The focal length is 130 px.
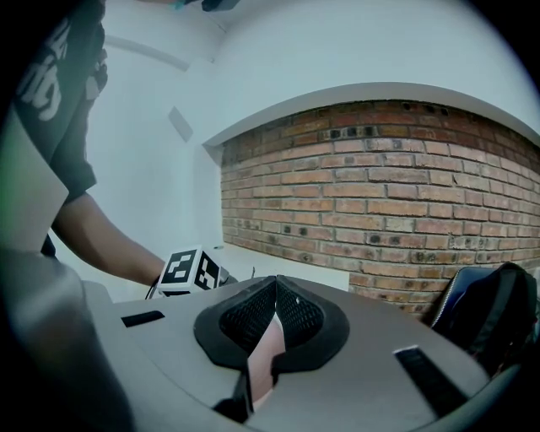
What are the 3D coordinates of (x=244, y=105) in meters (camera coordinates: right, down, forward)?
(-0.141, -0.518, 0.486)

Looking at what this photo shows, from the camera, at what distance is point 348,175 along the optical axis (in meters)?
0.437

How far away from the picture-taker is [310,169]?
0.512 m

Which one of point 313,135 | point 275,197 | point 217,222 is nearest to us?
point 313,135

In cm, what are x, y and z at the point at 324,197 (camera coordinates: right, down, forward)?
(20.3, -7.0, 49.5)

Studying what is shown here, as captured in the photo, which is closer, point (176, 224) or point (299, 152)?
point (299, 152)

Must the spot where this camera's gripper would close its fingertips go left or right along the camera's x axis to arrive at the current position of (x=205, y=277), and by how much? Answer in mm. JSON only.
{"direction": "left", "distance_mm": 87}

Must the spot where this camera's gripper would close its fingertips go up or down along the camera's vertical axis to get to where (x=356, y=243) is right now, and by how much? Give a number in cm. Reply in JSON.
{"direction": "down", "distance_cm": 5.6}

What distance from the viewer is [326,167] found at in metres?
0.477

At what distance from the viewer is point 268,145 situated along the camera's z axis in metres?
0.610

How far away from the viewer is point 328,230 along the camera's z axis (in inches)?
19.47

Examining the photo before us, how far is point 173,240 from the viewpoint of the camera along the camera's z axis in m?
0.641

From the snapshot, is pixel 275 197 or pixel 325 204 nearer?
pixel 325 204

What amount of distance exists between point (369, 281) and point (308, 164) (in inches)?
21.57

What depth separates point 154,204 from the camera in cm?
55.7

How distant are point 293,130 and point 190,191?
2.212 ft

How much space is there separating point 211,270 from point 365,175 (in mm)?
540

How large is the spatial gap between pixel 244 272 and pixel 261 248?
0.214m

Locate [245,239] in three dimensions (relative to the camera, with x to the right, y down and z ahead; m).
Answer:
(-0.168, 0.144, 0.747)

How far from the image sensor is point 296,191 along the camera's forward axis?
21.84 inches

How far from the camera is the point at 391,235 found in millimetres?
367

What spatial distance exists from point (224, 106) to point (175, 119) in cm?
33.5

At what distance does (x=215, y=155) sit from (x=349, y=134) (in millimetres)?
799

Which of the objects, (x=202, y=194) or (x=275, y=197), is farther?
(x=202, y=194)

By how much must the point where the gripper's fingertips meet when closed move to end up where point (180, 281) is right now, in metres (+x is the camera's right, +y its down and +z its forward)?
(-0.110, 0.029, 0.021)

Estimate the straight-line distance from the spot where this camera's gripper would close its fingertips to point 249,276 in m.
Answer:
0.411

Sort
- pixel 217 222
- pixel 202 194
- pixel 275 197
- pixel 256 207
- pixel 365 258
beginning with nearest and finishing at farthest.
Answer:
1. pixel 365 258
2. pixel 275 197
3. pixel 256 207
4. pixel 202 194
5. pixel 217 222
